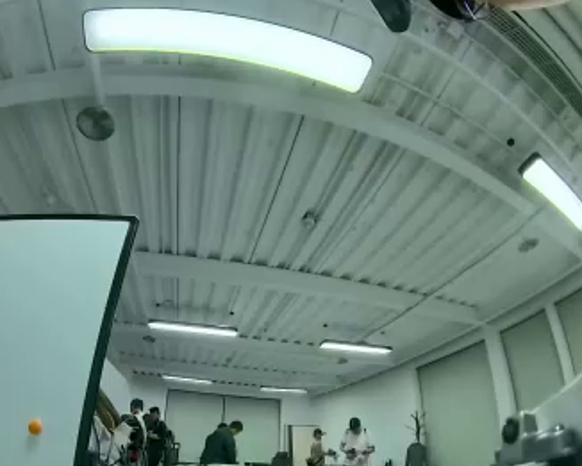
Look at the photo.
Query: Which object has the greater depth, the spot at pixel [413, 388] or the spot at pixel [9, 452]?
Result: the spot at pixel [413, 388]
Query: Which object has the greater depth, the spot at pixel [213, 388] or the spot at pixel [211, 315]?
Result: the spot at pixel [213, 388]
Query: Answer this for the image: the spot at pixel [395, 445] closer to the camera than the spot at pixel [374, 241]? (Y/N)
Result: N
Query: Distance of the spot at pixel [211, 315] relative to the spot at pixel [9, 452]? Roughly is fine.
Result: 3.2 m
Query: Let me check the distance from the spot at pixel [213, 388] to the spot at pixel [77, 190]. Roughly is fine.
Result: 3.7 m
